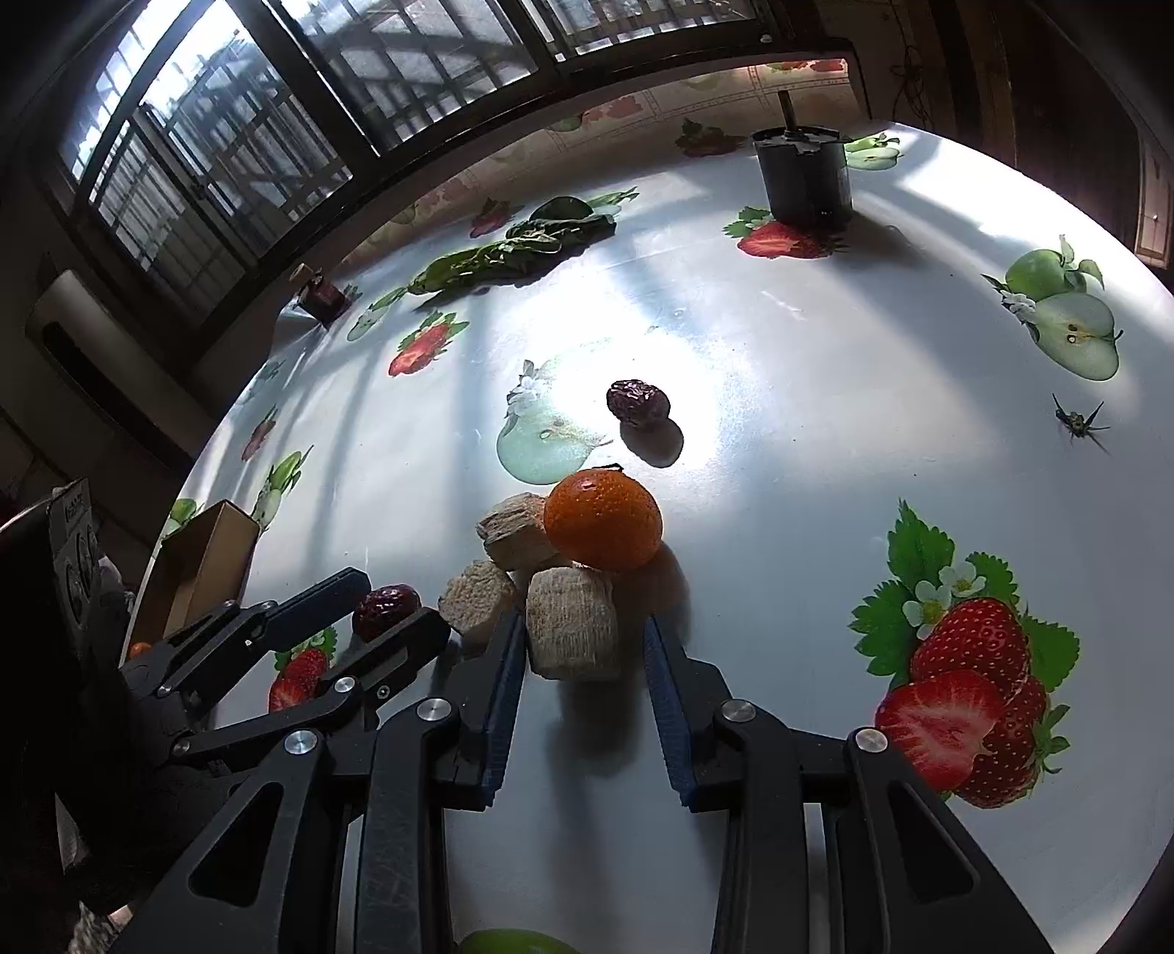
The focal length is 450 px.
| the orange at pixel (x=601, y=518) grip opening | 0.034 m. |
| Euclidean the dark fruit at pixel (x=385, y=607)–the orange at pixel (x=601, y=518) | 0.093 m. |
| the cardboard box at pixel (x=210, y=561) distance to camera | 0.231 m. |
| deeper object, the dark fruit at pixel (x=385, y=607) vs the orange at pixel (x=601, y=518) | The dark fruit. |
